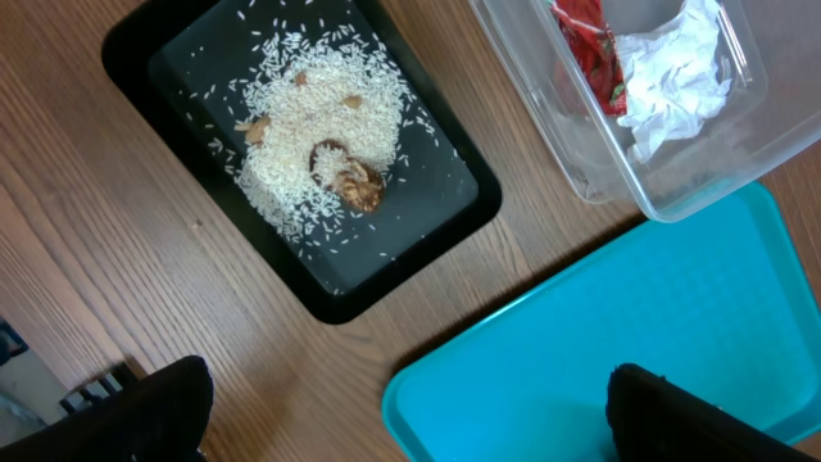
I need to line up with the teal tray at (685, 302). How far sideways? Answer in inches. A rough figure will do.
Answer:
11in to the right.
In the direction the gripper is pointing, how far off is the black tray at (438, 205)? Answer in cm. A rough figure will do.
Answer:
27cm.
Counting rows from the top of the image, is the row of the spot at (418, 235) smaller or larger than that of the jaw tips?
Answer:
Smaller.
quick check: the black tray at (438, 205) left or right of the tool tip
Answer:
Right.
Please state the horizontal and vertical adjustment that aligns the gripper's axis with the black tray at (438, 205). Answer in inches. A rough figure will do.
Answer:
1in to the right, 3in down.
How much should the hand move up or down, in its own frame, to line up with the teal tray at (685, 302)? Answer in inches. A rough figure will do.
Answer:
7in down.
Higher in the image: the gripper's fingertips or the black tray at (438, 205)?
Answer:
The black tray at (438, 205).
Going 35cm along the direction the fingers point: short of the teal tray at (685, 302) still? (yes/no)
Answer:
No.
